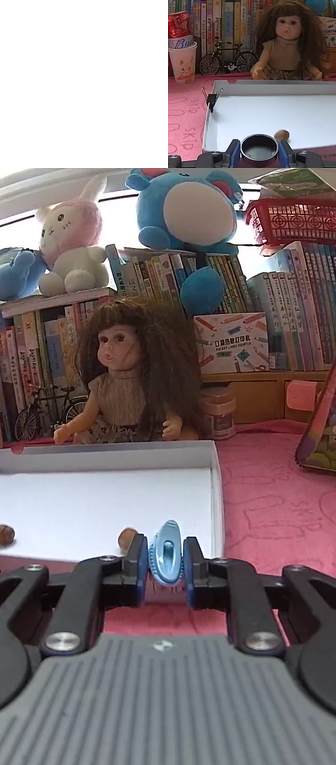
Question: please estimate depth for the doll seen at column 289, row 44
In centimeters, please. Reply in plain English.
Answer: 47.9 cm or so.

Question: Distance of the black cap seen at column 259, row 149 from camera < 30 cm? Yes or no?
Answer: Yes

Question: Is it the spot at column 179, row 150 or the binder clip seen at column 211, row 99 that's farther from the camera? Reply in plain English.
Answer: The binder clip seen at column 211, row 99.

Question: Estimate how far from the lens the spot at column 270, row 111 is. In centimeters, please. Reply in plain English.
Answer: It's 36.1 cm away.

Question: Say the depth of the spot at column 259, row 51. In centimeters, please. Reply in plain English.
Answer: It's about 53.0 cm away.

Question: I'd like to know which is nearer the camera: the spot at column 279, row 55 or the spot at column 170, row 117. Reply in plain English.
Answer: The spot at column 170, row 117 is closest.

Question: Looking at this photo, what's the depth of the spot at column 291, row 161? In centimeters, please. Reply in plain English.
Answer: Looks like 10.0 cm.

